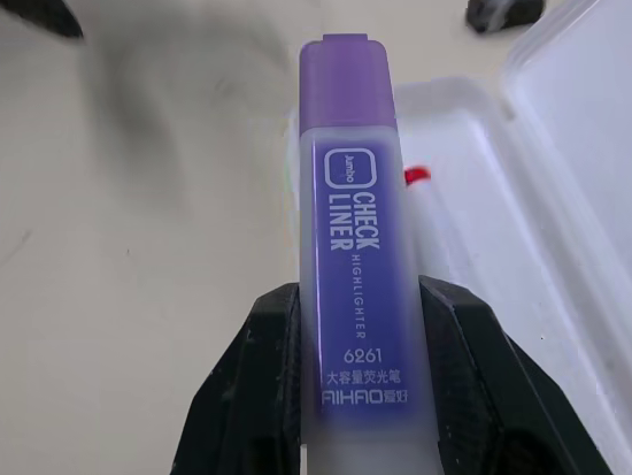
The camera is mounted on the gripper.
> Quick one: depth of the purple marker located at (x=360, y=270)? No need to be exact. Write numbers in words.
nine centimetres
> How far is the spot at (x=156, y=197) from me, looking through this camera? No need to be exact. Write numbers in words.
twenty centimetres
> What's the distance from my viewpoint to the spot at (x=613, y=437)? No need to be exact. Write numbers in words.
fifteen centimetres
> Distance from the spot at (x=156, y=197) to the spot at (x=305, y=219)? No need to be exact. Write numbers in words.
thirteen centimetres
